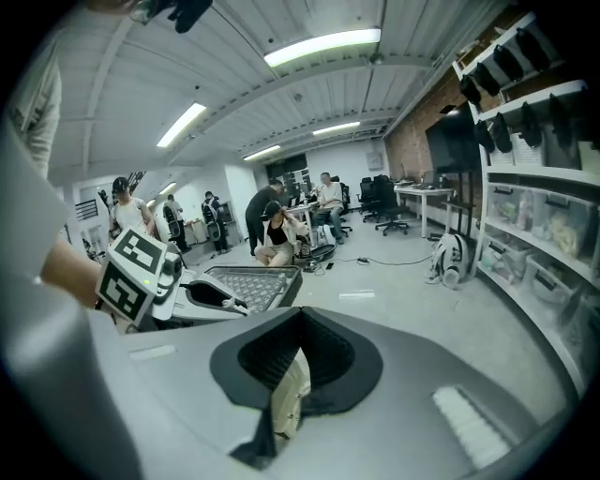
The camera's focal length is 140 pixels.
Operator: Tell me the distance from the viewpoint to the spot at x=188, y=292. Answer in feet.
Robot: 0.5
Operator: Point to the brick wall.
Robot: x=413, y=141
